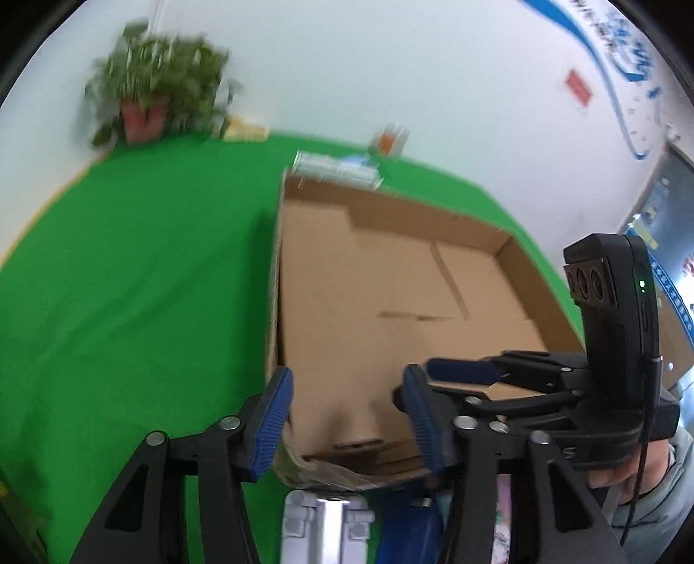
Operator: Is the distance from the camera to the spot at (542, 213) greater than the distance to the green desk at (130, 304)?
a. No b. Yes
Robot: b
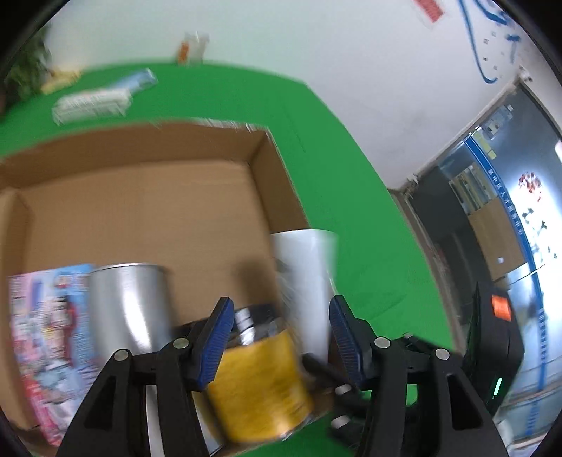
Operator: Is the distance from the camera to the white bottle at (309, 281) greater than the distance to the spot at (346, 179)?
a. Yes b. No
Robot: b
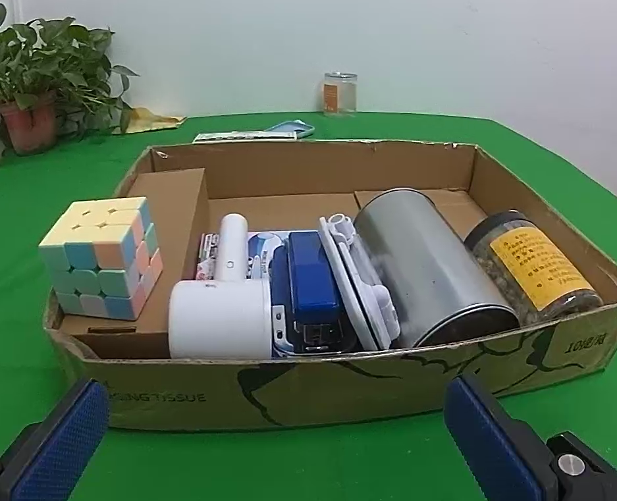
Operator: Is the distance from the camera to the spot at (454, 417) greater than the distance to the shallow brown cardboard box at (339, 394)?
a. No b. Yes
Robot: a
